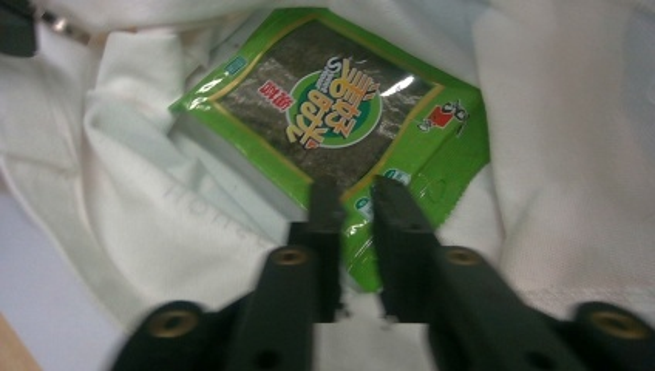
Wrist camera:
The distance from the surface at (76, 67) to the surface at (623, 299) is 28 centimeters.
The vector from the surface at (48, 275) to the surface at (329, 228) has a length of 21 centimeters.
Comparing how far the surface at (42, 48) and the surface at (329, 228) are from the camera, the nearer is the surface at (329, 228).
